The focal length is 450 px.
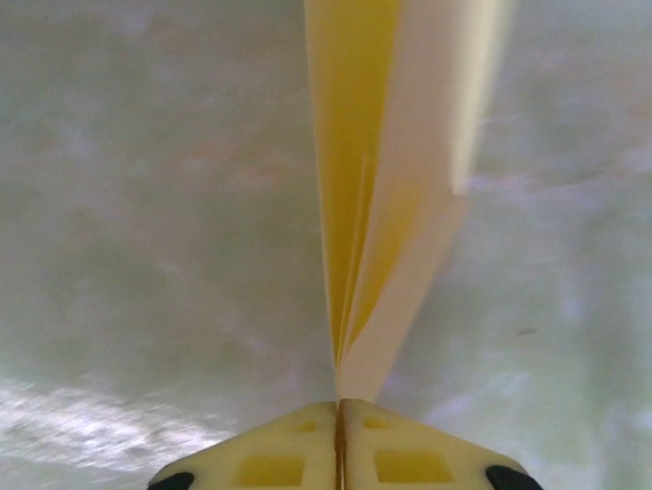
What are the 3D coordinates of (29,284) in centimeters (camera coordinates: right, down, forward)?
(-8.5, 1.1, 12.7)

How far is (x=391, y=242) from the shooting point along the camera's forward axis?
0.164 m

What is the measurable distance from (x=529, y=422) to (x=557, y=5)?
0.173 m

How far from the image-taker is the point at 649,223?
201 millimetres

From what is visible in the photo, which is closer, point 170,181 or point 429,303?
point 170,181

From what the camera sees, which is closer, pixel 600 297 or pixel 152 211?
pixel 152 211

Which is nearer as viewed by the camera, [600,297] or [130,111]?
[130,111]

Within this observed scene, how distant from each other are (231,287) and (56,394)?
0.194 ft

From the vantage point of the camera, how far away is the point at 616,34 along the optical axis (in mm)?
189

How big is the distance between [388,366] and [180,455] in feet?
0.251

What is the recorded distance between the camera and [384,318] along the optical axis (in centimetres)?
16.2

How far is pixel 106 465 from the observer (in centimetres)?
13.5

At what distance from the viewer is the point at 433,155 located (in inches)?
6.62

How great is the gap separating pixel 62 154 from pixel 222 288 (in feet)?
0.198

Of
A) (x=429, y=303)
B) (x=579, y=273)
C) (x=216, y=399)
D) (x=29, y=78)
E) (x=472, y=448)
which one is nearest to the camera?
(x=472, y=448)

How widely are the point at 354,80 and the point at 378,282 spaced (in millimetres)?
72

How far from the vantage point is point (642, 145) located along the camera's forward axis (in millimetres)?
197

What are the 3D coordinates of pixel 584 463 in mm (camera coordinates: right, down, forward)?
(116, 98, 196)

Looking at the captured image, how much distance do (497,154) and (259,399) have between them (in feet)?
0.417

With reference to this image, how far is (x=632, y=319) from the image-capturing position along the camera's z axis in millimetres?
200

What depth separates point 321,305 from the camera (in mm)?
154

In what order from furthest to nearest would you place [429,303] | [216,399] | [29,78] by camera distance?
1. [429,303]
2. [216,399]
3. [29,78]

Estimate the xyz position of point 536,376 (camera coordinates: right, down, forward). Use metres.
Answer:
(0.089, 0.055, 0.185)
